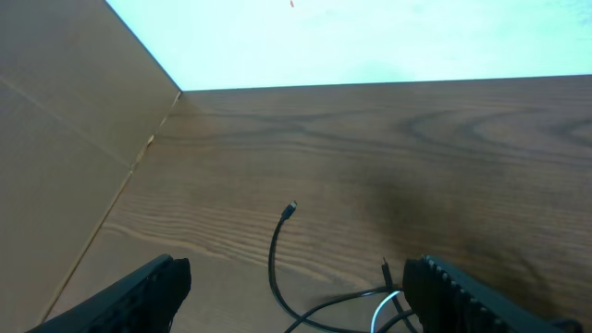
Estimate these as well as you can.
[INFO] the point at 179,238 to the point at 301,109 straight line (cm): 30.6
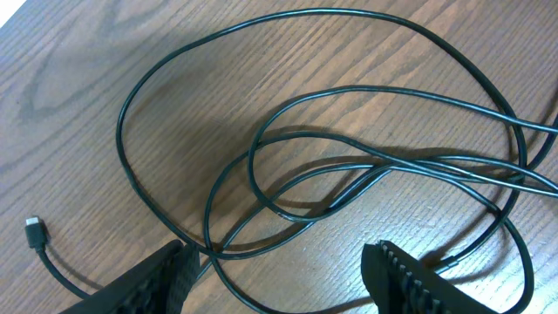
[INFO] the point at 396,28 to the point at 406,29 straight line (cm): 0.8
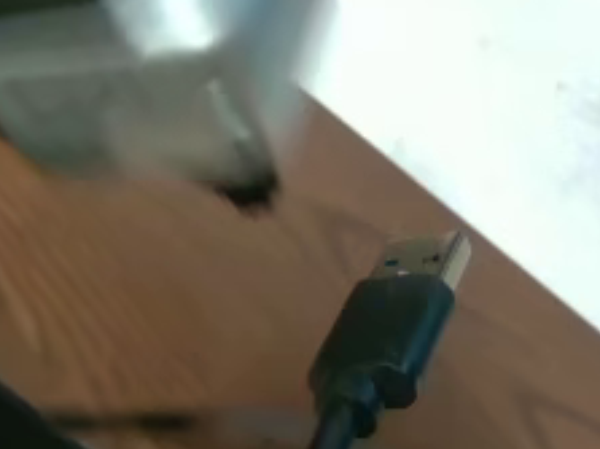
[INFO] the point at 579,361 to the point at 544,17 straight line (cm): 24.0
